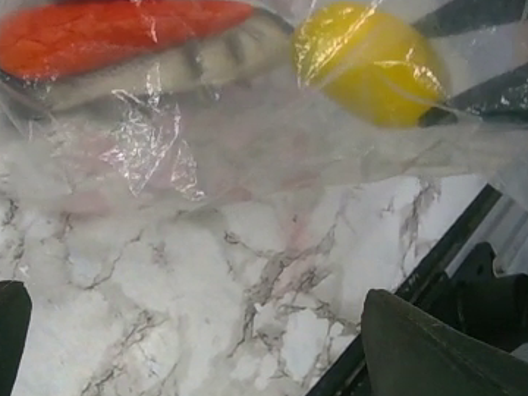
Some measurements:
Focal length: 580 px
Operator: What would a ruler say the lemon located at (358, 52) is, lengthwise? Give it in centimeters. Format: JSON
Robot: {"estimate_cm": 9}
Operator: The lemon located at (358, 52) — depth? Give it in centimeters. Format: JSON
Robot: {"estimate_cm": 31}
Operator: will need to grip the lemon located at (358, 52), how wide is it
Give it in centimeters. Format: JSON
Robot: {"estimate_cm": 6}
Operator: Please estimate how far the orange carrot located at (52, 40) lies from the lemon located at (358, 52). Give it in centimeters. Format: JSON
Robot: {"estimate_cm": 17}
